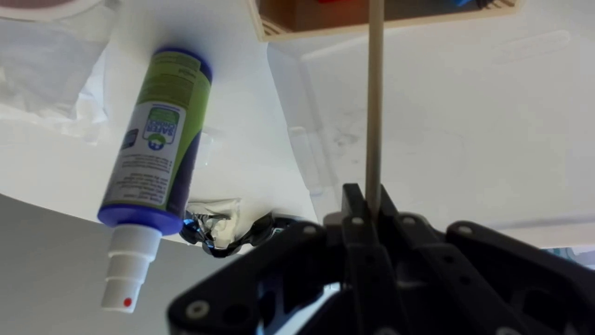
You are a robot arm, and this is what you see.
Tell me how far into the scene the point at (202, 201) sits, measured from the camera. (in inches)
I'd say 21.1 in.

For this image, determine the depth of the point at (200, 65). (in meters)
0.274 m or so.

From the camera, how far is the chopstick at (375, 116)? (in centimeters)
About 14.6 cm.

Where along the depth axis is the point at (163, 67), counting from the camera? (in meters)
It's about 0.257 m away.

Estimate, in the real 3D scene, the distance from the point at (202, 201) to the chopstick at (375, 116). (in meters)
Around 0.438 m.

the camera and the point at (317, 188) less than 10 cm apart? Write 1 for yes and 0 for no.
0

